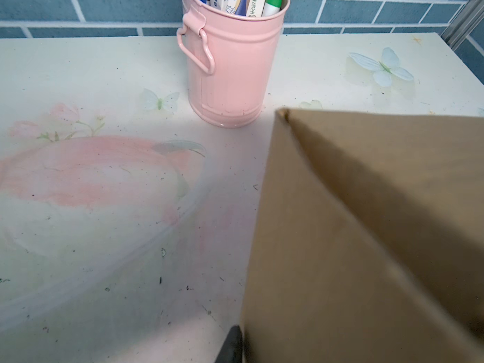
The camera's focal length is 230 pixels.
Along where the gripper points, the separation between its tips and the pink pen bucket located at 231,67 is 18.7 cm.
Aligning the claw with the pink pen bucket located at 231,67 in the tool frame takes 2.7 cm to the left and 9.1 cm up.
